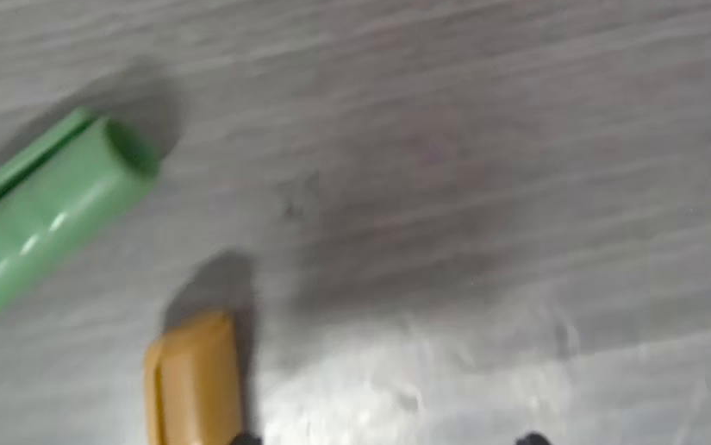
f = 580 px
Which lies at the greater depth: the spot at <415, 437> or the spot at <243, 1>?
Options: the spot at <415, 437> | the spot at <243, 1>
the spot at <415, 437>
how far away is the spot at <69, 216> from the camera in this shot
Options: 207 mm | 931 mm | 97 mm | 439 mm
97 mm
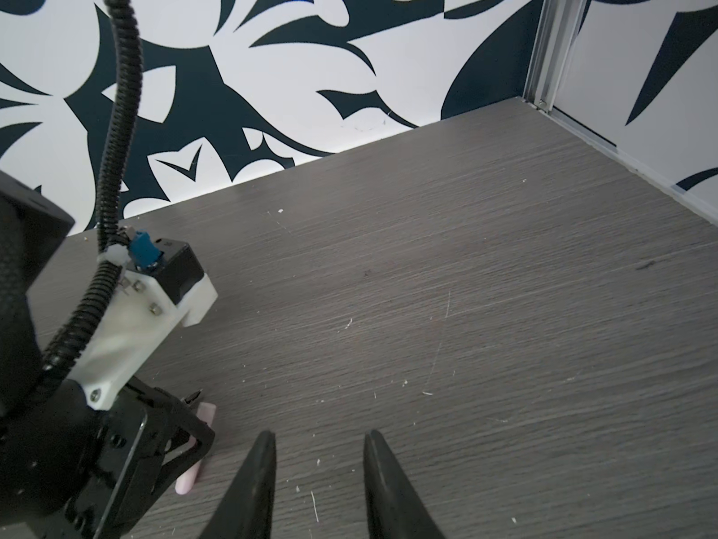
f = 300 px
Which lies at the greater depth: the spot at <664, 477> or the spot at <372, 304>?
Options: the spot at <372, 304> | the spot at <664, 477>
the spot at <372, 304>
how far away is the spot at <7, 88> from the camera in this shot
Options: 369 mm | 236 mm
369 mm
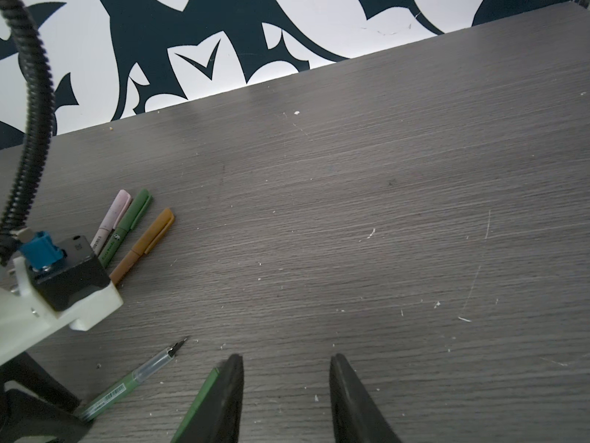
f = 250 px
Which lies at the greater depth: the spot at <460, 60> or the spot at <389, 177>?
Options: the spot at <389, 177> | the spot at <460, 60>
the spot at <460, 60>
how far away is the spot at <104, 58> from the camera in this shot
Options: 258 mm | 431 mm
431 mm
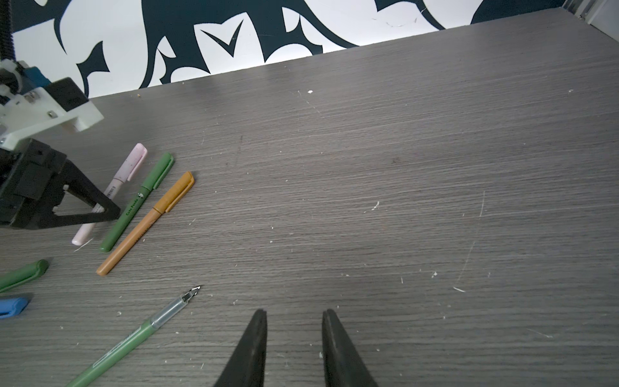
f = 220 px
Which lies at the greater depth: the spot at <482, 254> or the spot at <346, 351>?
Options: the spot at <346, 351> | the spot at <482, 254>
the spot at <482, 254>
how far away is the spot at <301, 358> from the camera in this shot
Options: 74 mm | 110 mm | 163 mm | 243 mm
163 mm
